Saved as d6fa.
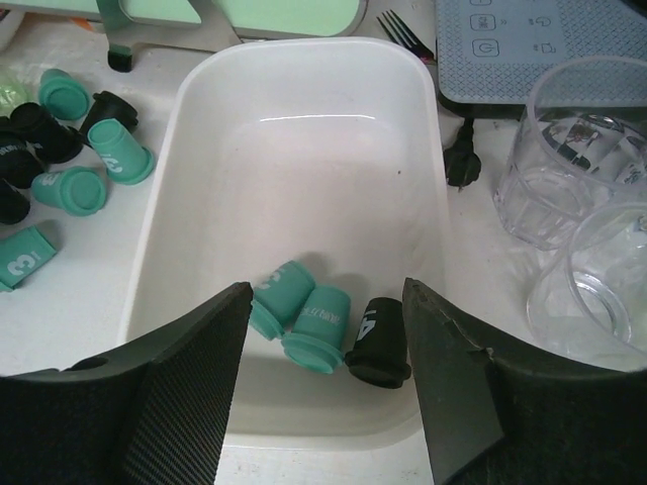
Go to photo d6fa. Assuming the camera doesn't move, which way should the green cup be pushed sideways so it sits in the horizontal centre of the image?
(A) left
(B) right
(B)
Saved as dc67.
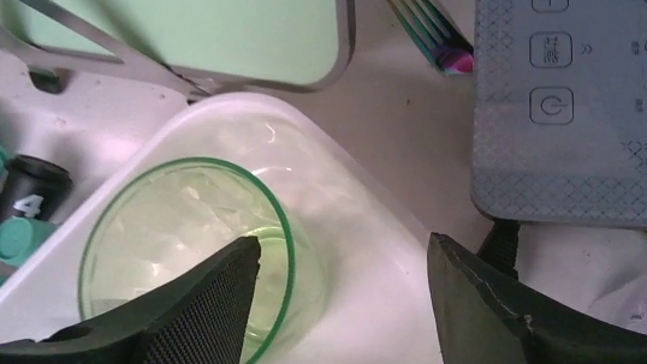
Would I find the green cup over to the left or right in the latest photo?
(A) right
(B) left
(B)
